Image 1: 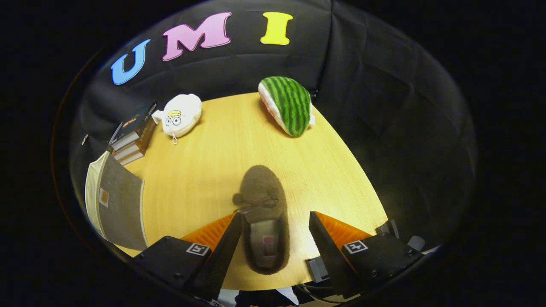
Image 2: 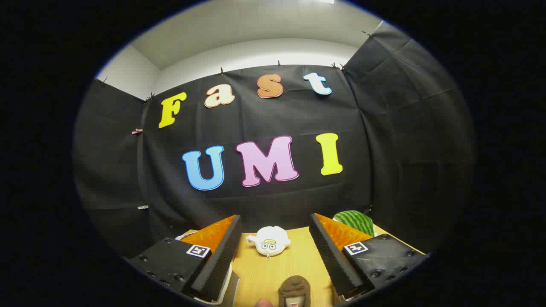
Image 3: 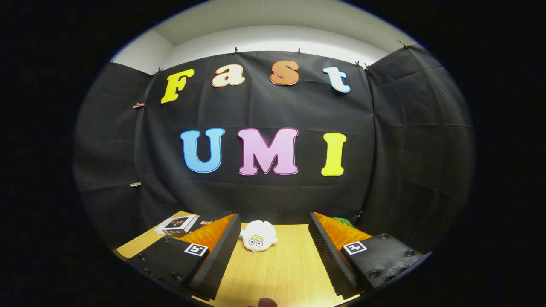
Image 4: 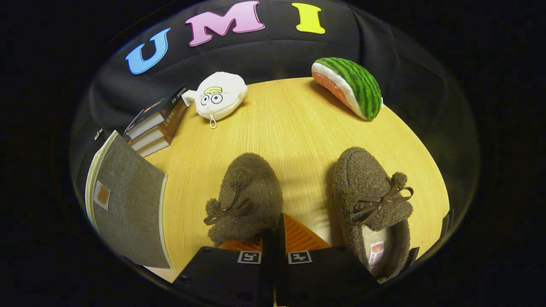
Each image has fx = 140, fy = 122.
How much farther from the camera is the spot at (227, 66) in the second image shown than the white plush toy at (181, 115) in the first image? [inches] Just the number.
22.9
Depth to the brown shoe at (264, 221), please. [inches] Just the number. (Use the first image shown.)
8.1
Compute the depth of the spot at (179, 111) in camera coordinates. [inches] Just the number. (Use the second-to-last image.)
30.1
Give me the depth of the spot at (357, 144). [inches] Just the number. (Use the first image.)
29.5
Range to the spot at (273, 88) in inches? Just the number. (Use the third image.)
31.5
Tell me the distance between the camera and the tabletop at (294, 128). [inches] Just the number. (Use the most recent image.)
12.0
